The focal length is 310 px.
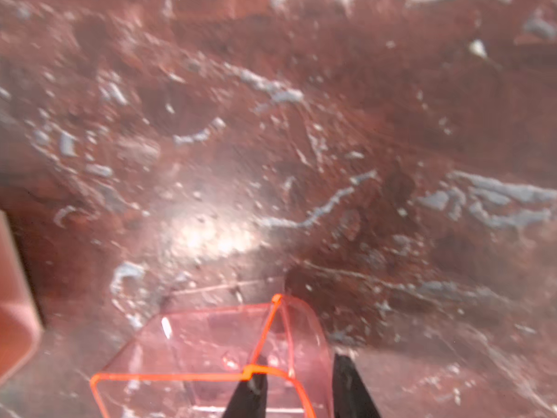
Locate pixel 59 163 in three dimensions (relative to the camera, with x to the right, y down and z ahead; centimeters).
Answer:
(-6.9, -1.4, 10.2)

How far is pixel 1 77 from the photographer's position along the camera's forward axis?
96 millimetres

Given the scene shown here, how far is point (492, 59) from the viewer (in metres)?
0.07

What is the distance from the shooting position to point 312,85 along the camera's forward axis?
0.08 meters

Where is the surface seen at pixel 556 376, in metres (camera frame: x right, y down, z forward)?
(0.090, 0.050, 0.097)

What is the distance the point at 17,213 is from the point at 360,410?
0.12m

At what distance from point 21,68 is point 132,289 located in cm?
7.1

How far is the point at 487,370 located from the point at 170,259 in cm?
11.0

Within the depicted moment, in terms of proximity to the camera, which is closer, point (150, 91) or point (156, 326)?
point (150, 91)

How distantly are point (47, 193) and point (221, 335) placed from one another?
73mm

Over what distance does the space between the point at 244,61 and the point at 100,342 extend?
0.11m

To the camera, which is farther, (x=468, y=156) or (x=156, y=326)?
(x=156, y=326)

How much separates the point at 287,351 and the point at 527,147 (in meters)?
0.09

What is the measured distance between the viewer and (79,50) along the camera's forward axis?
89mm

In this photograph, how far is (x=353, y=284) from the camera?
0.10 m

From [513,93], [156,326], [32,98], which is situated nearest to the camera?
[513,93]

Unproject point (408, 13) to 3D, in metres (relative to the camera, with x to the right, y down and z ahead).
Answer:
(0.031, -0.044, 0.071)

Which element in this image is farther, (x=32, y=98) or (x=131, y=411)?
(x=131, y=411)

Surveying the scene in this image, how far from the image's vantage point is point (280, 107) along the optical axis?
0.08m

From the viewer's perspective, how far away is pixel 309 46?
7.8 cm

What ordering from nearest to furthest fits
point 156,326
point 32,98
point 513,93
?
point 513,93
point 32,98
point 156,326

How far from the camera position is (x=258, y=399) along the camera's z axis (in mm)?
80

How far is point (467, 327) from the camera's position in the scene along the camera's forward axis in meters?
0.10
